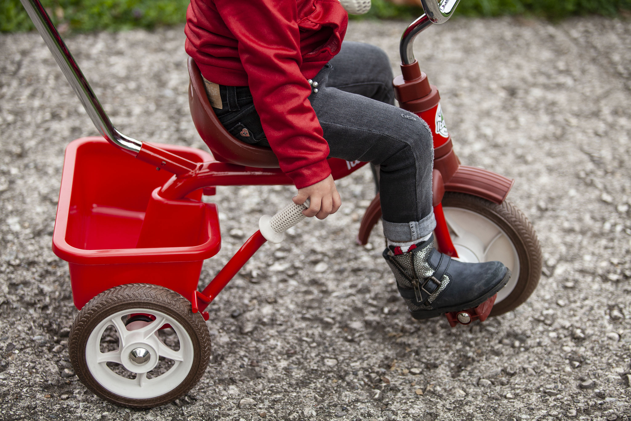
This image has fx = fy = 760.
Operator: What depth would a depth sensor at the camera report for the grey skinny jeans at (361, 132)? Round it.
Robot: 101 centimetres
Operator: 4 centimetres of clearance, enough for the red frame tube at (232, 267)? True or false?
Robot: True
